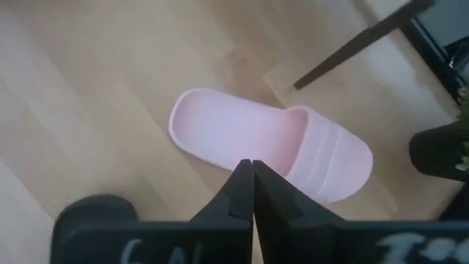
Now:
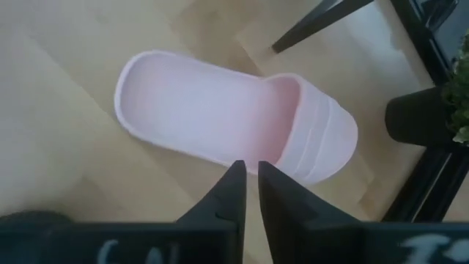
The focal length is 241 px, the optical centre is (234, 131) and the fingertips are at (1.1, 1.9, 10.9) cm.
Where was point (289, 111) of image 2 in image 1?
[300, 135]
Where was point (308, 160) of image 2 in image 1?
[317, 177]
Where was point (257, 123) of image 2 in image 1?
[275, 145]
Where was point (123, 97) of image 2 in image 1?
[175, 120]
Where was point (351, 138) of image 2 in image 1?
[364, 164]
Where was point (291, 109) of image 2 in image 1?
[301, 134]
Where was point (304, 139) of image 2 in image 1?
[314, 159]
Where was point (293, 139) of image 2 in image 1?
[303, 158]
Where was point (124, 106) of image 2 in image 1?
[176, 127]
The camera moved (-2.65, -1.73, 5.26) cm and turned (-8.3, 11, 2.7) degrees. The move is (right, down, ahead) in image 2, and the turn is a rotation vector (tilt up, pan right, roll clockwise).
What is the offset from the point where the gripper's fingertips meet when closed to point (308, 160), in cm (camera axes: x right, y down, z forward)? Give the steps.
Match in image 1: (317, 177)
Lens distortion: small
With the camera's turn undone = (317, 177) rotated by (8.3, -11, -2.7) degrees = (268, 138)
Parallax in x = 268 - 308 = -40 px
Pixels from centre = 268 - 234 = 34 px
Depth = (focal length * move right - pixels from centre * move ahead) / parallax = (241 * (-2.65) - 34 * 5.26) / (-40) = (-638.65 - 178.84) / (-40) = -817.49 / (-40) = 20.4 cm
Right of the camera = (x - centre x) * depth / focal length = (308 - 234) * 20.4 / 241 = 6.3 cm
Down from the camera = (y - centre y) * depth / focal length = (160 - 131) * 20.4 / 241 = 2.5 cm
Offset = (right, down, depth) - fingertips = (6.3, 2.5, 20.4) - (1.1, 1.9, 10.9) = (5.2, 0.6, 9.5) cm
Would the fingertips close on that exact spot? no
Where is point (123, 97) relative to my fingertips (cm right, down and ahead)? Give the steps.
Match in image 1: (175, 120)
Lens distortion: small
With the camera's turn undone = (175, 120) rotated by (8.3, -11, -2.7) degrees = (120, 87)
Parallax in y = 87 - 97 = -10 px
Pixels from centre = 87 - 131 = -44 px
Depth = (focal length * move down - pixels from centre * move ahead) / parallax = (241 * (-1.73) - (-44) * 5.26) / (-10) = (-416.93 - (-231.44)) / (-10) = -185.49 / (-10) = 18.5 cm
Right of the camera = (x - centre x) * depth / focal length = (123 - 234) * 18.5 / 241 = -8.5 cm
Down from the camera = (y - centre y) * depth / focal length = (97 - 131) * 18.5 / 241 = -2.6 cm
Offset = (right, down, depth) - fingertips = (-8.5, -2.6, 18.5) - (1.1, 1.9, 10.9) = (-9.6, -4.5, 7.6) cm
Would the fingertips close on that exact spot? no
